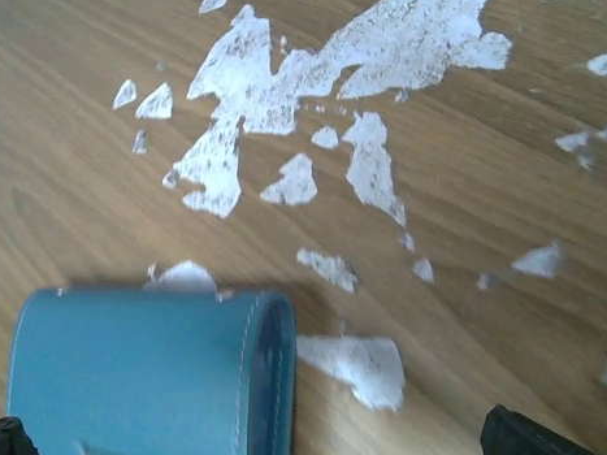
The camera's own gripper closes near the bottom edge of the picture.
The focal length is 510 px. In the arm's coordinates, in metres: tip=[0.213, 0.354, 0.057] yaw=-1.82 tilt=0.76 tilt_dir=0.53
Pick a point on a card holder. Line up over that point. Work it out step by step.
Card holder: at (150, 398)
Going straight down, the gripper lands at: (357, 402)
Offset right in the image ~ -0.052 m
Offset up in the image ~ 0.000 m
Image right, in the arm's axes = (cos(yaw), sin(yaw)) = (cos(-1.82), sin(-1.82)) = (-0.247, -0.969)
Image up, in the arm's axes = (-sin(yaw), cos(yaw)) = (0.969, -0.247)
Move = offset right * image right + offset up * image up = -0.052 * (-0.247, -0.969) + 0.000 * (0.969, -0.247) = (0.013, 0.050) m
New position = tip + move = (0.213, 0.354) + (0.013, 0.050) = (0.226, 0.404) m
Distance to move = sqrt(0.013**2 + 0.050**2) = 0.052 m
Already lined up (within 0.02 m)? 0.052 >= 0.02, so no
